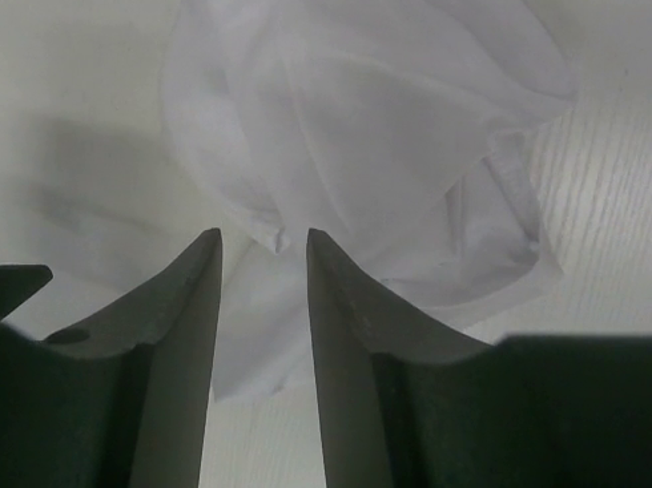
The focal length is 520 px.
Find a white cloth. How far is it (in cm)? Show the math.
Position in the image: (359, 77)
Edges: (168, 128), (573, 80)
Apparent size = sqrt((573 - 168)**2 + (128 - 80)**2) = 408 px
Actual size ~ 23.4 cm
Depth = focal length * actual size / apparent size = 520 * 23.4 / 408 = 29.8 cm
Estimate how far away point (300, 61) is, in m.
0.303
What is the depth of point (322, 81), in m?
0.298
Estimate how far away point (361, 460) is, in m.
0.068
